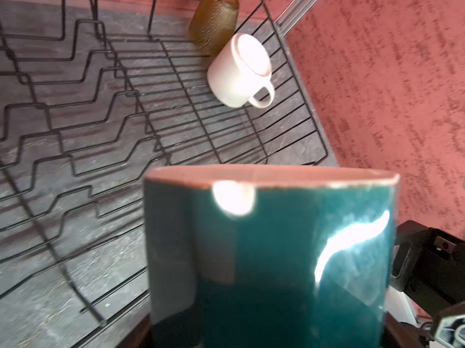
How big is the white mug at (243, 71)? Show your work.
Real size ≈ 11.0 cm
Opposite edges: (206, 76), (271, 68)
Size in the image = √((271 - 206)² + (76 - 68)²) = 65 px
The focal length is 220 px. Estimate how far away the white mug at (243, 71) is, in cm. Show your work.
Distance from the camera = focal length × real size / size in the image = 220 × 11.0 / 65 = 37.2 cm
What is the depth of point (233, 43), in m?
0.338
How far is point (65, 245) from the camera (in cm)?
24.3
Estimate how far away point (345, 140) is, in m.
0.697
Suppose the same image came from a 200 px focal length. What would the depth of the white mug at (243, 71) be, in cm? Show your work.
Distance from the camera = focal length × real size / size in the image = 200 × 11.0 / 65 = 33.8 cm
